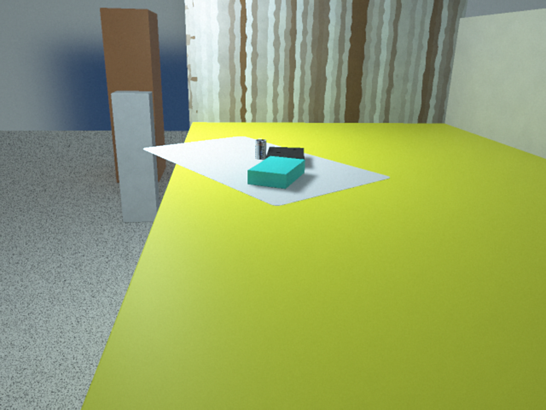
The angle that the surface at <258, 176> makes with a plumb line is 1°.
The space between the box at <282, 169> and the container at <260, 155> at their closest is 9 centimetres.
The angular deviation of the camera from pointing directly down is 71°.
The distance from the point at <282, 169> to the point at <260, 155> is 22 centimetres.
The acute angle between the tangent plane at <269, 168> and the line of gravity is 88°.
